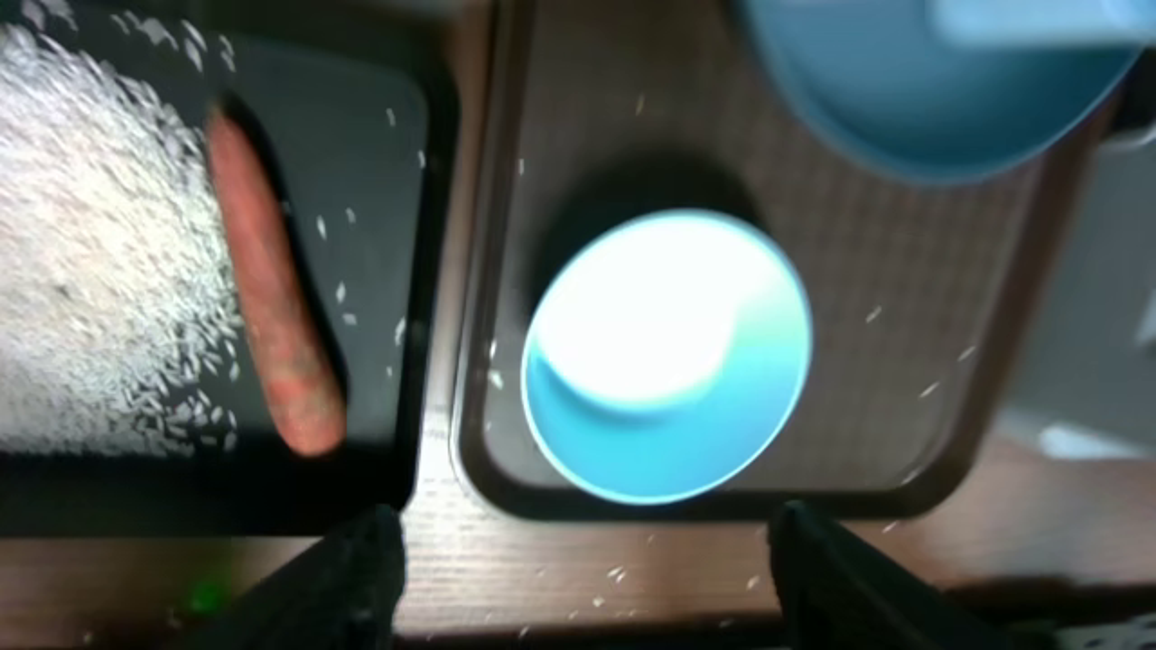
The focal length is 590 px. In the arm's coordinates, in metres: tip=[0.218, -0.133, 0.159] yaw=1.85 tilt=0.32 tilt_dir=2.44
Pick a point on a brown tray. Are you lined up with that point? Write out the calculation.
Brown tray: at (643, 125)
Going straight down, the gripper lands at: (478, 300)
Offset right in the image ~ 0.073 m
Offset up in the image ~ 0.072 m
Image right, in the arm's axes = (cos(yaw), sin(yaw)) = (cos(1.85), sin(1.85)) = (-0.276, 0.961)
Image up, in the arm's axes = (-sin(yaw), cos(yaw)) = (-0.961, -0.276)
Move = offset right * image right + offset up * image up = 0.073 * (-0.276, 0.961) + 0.072 * (-0.961, -0.276) = (-0.089, 0.050) m
Target = tip + move = (0.218, -0.133) + (-0.089, 0.050) = (0.129, -0.083) m
Length of the move = sqrt((-0.089)**2 + 0.050**2) = 0.102 m
Lined up (within 0.02 m)? 0.102 >= 0.02, so no
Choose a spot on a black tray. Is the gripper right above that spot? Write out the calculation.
Black tray: at (335, 69)
Going straight down, the gripper lands at: (478, 300)
Offset right in the image ~ -0.048 m
Offset up in the image ~ 0.089 m
Image right, in the arm's axes = (cos(yaw), sin(yaw)) = (cos(1.85), sin(1.85)) = (-0.276, 0.961)
Image up, in the arm's axes = (-sin(yaw), cos(yaw)) = (-0.961, -0.276)
Move = offset right * image right + offset up * image up = -0.048 * (-0.276, 0.961) + 0.089 * (-0.961, -0.276) = (-0.072, -0.071) m
Target = tip + move = (0.218, -0.133) + (-0.072, -0.071) = (0.146, -0.204) m
Length of the move = sqrt((-0.072)**2 + (-0.071)**2) = 0.101 m
Lined up (within 0.02 m)? 0.101 >= 0.02, so no
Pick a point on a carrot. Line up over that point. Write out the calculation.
Carrot: at (298, 381)
Going straight down, the gripper lands at: (478, 300)
Offset right in the image ~ -0.069 m
Offset up in the image ~ -0.024 m
Image right, in the arm's axes = (cos(yaw), sin(yaw)) = (cos(1.85), sin(1.85)) = (-0.276, 0.961)
Image up, in the arm's axes = (-sin(yaw), cos(yaw)) = (-0.961, -0.276)
Move = offset right * image right + offset up * image up = -0.069 * (-0.276, 0.961) + (-0.024) * (-0.961, -0.276) = (0.042, -0.060) m
Target = tip + move = (0.218, -0.133) + (0.042, -0.060) = (0.260, -0.193) m
Length of the move = sqrt(0.042**2 + (-0.060)**2) = 0.073 m
Lined up already (within 0.02 m)? 0.073 >= 0.02, so no
